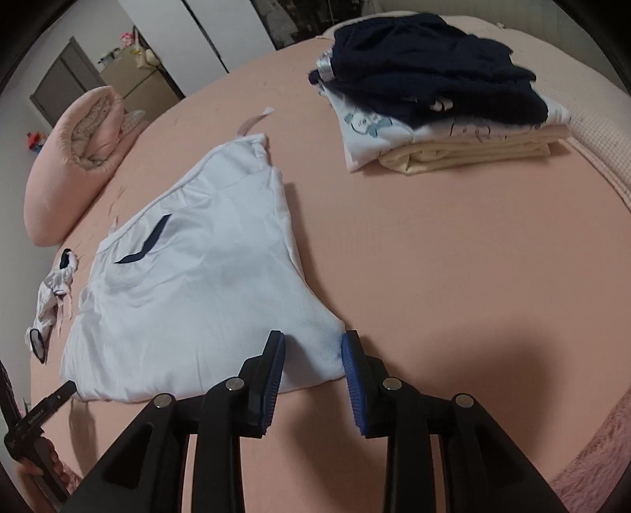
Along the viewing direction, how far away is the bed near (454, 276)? 5.5 inches or so.
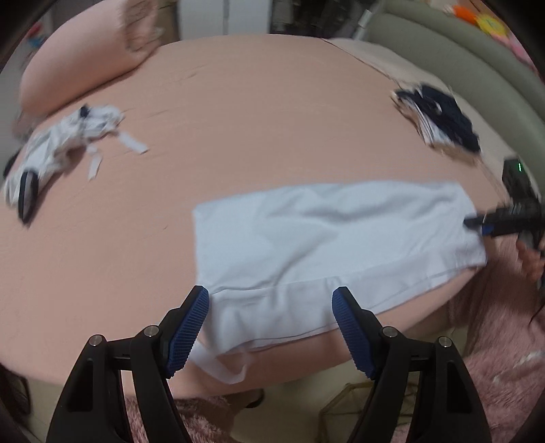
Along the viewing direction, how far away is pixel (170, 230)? 8.6 inches or so.
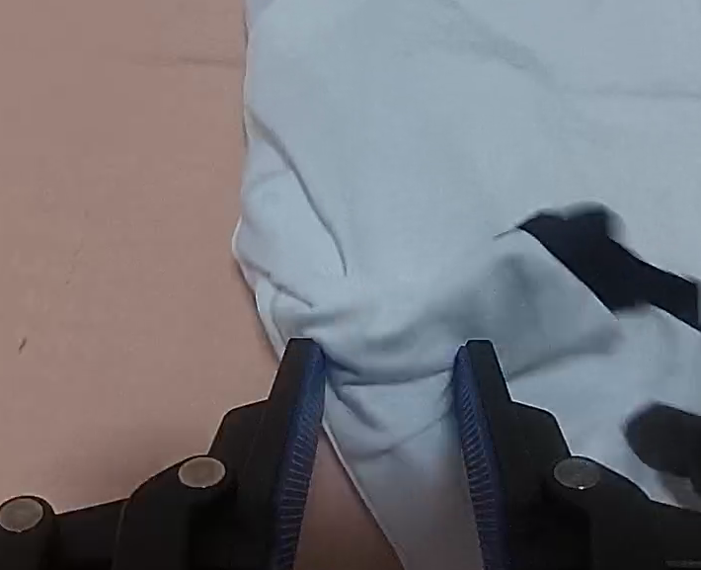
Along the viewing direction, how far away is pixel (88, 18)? 6.4 inches or so.
